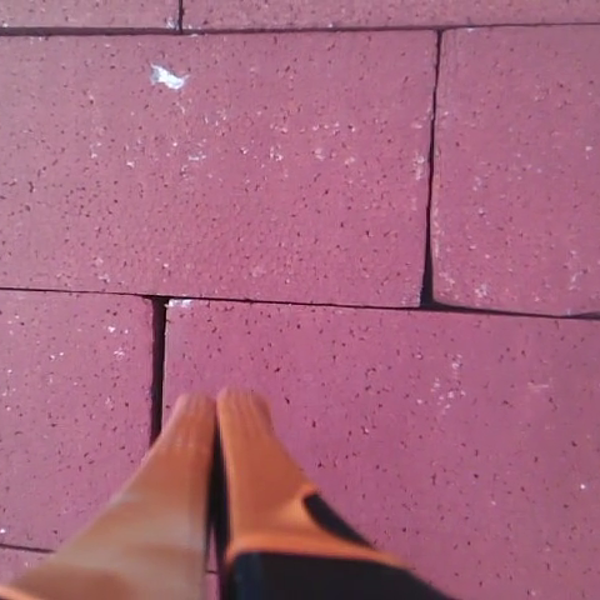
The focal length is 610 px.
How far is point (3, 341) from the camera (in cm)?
29.5
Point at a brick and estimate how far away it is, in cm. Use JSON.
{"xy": [528, 211], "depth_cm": 25.5}
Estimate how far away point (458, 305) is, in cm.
26.0
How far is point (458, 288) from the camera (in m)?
0.259
